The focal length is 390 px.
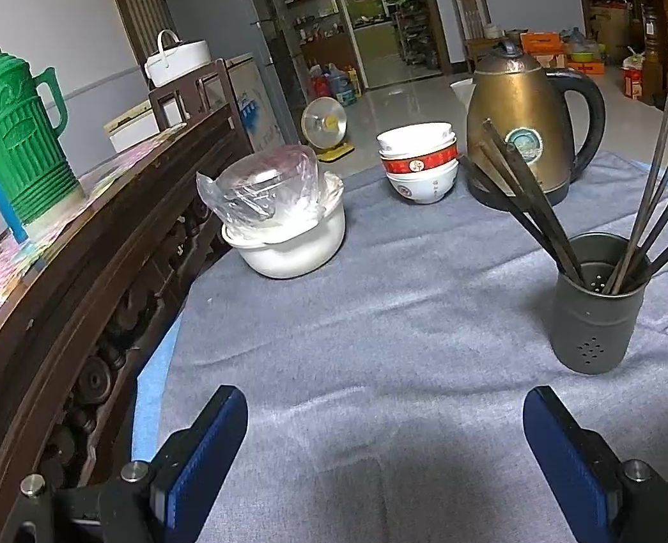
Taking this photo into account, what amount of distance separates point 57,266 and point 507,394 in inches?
19.46

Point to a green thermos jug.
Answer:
(19, 133)

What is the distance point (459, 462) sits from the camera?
272mm

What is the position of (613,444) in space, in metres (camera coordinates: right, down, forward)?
(0.215, 0.136, 0.228)

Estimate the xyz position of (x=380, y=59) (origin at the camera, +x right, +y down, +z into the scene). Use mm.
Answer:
(531, -2736, 4528)

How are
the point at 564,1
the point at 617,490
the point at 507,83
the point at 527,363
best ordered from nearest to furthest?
1. the point at 617,490
2. the point at 527,363
3. the point at 507,83
4. the point at 564,1

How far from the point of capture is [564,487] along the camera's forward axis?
0.073 meters

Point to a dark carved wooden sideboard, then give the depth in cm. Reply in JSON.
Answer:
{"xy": [63, 293], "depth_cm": 38.8}

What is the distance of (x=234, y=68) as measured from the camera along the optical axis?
1.952 metres

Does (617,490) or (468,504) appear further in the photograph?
(468,504)

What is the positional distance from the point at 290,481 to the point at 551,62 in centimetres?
434.9

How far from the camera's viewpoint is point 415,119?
2949mm

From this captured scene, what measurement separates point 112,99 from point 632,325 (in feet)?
7.690

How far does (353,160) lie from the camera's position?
8.350 ft

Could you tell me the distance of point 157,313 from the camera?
0.567m

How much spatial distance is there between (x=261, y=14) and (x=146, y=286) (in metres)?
2.725

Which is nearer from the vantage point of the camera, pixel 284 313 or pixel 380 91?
pixel 284 313

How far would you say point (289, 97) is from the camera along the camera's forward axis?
9.246ft

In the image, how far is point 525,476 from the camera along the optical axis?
0.793ft
